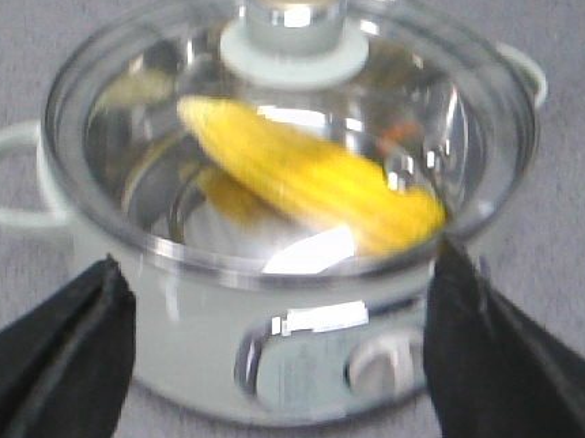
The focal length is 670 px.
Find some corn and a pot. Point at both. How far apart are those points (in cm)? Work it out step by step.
Corn: pixel (327, 187), depth ≈ 35.0 cm
Pot: pixel (282, 316), depth ≈ 25.9 cm
Difference in the image plane ≈ 5.1 cm
Depth difference = 35.0 - 25.9 = 9.1 cm
Straight-line distance = sqrt(difference in the image plane^2 + depth difference^2) = sqrt(5.1^2 + 9.1^2) = 10.4 cm
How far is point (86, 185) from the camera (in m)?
0.290
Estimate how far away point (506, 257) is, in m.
0.438
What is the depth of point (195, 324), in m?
0.270
